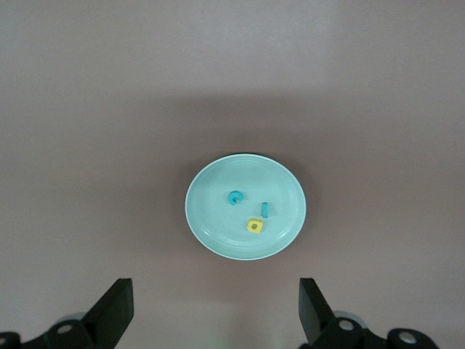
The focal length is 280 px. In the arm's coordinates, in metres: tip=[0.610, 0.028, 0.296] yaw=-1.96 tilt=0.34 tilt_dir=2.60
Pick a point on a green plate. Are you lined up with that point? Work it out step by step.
Green plate: pixel (211, 218)
Spot straight below the gripper: (237, 137)
Error right in the image ≈ -0.048 m
Error up in the image ≈ -0.142 m
Image right, in the arm's axes = (cos(yaw), sin(yaw)) = (cos(-1.96), sin(-1.96)) = (-0.379, -0.925)
Image up, in the arm's axes = (-sin(yaw), cos(yaw)) = (0.925, -0.379)
Move = error right * image right + error up * image up = -0.048 * (-0.379, -0.925) + (-0.142) * (0.925, -0.379) = (-0.113, 0.098) m
New position = tip + move = (0.610, 0.028) + (-0.113, 0.098) = (0.497, 0.126) m
Length of the move = sqrt((-0.113)^2 + 0.098^2) = 0.150 m
Lined up (within 0.02 m)? 0.150 >= 0.02, so no
